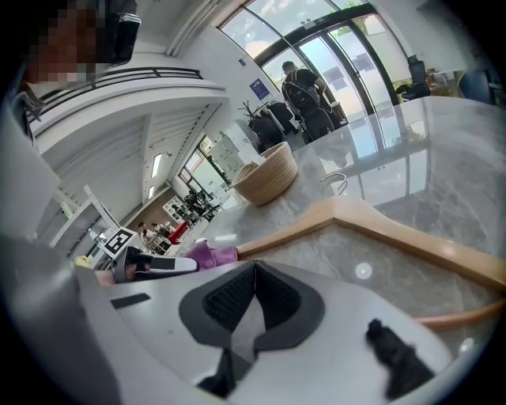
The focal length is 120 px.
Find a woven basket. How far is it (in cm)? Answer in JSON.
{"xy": [264, 182], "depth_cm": 27.7}
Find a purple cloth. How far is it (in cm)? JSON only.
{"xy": [208, 258], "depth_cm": 18.3}
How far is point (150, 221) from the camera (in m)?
4.47
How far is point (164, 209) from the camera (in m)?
5.00
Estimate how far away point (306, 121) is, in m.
1.21
